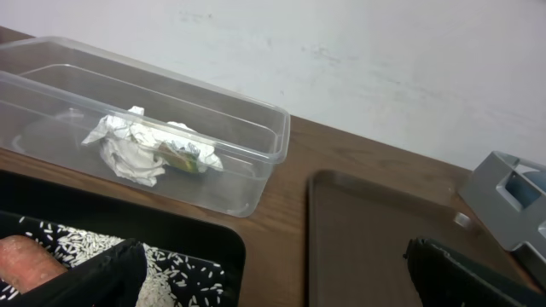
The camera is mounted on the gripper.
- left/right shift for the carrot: 6.6 in left
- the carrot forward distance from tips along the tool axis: 2.5 in
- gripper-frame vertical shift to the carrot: 3.1 in down
